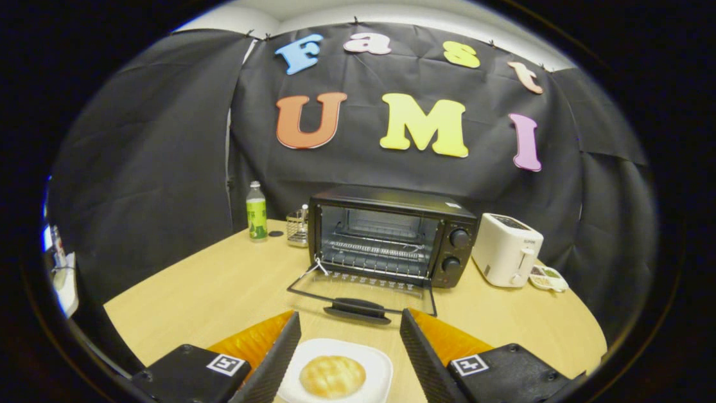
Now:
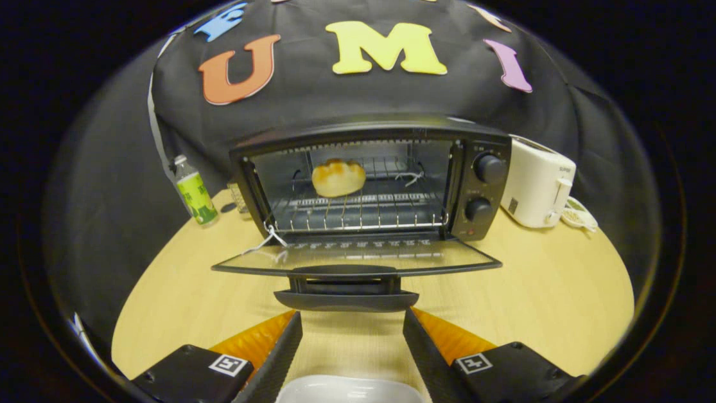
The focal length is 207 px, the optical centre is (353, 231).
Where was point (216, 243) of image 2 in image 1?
[261, 257]
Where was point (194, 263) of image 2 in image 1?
[238, 268]
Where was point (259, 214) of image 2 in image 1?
[314, 247]
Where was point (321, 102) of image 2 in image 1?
[366, 170]
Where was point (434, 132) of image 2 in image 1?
[429, 213]
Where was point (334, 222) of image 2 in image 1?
[359, 263]
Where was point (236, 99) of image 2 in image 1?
[302, 147]
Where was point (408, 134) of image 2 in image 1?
[413, 213]
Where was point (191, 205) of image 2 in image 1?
[252, 221]
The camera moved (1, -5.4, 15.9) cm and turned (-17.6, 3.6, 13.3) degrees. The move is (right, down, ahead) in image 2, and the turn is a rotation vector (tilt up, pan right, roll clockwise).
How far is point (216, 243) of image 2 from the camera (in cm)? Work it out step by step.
In image 1: (261, 257)
Lens distortion: too large to triangulate
Estimated depth ≈ 35.8 cm
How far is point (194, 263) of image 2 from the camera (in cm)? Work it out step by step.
In image 1: (238, 268)
Lens distortion: too large to triangulate
Estimated depth ≈ 30.9 cm
